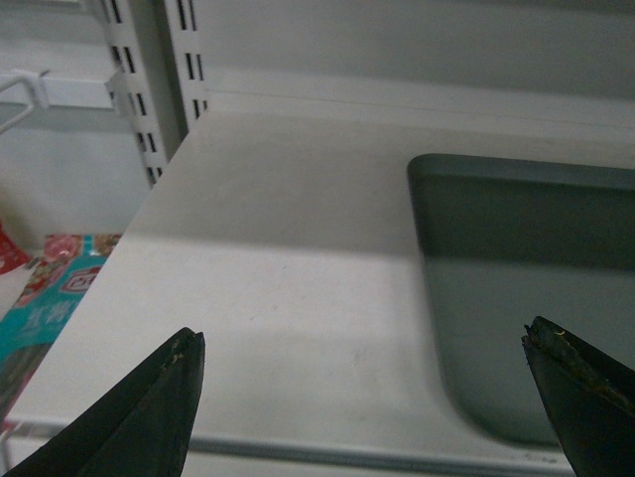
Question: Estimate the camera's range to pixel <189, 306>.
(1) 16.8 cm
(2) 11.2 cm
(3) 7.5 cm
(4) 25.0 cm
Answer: (4) 25.0 cm

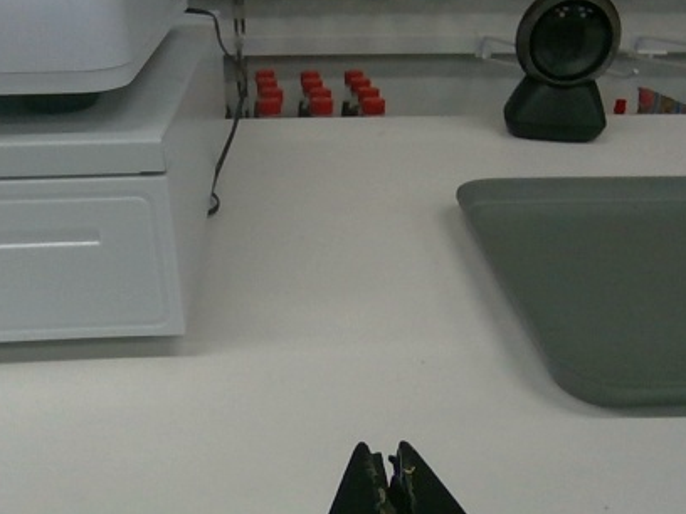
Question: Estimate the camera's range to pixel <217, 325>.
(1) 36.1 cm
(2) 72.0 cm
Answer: (1) 36.1 cm

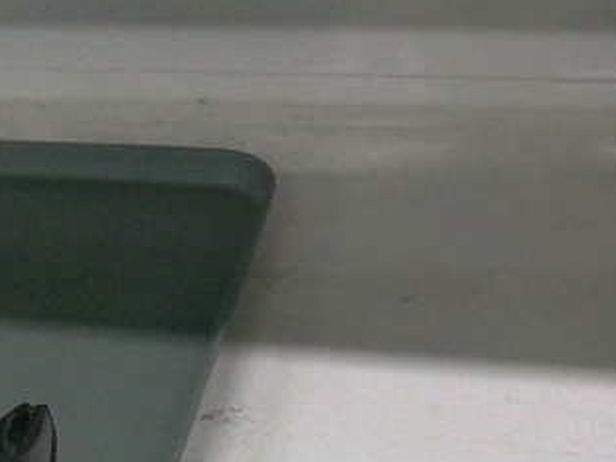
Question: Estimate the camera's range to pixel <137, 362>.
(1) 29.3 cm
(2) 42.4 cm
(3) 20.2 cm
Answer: (1) 29.3 cm

